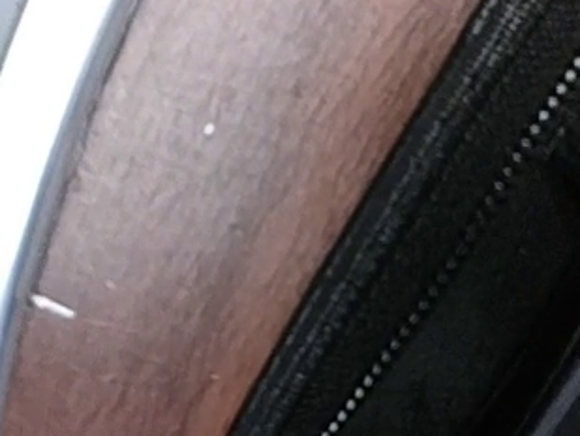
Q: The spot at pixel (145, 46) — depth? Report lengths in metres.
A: approximately 0.078 m
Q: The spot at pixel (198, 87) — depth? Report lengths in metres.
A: approximately 0.078 m
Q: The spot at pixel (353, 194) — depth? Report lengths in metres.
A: approximately 0.080 m
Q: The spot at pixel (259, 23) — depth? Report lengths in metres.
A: approximately 0.076 m
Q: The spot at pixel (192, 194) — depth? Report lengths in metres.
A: approximately 0.081 m
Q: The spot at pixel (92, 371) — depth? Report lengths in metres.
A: approximately 0.087 m
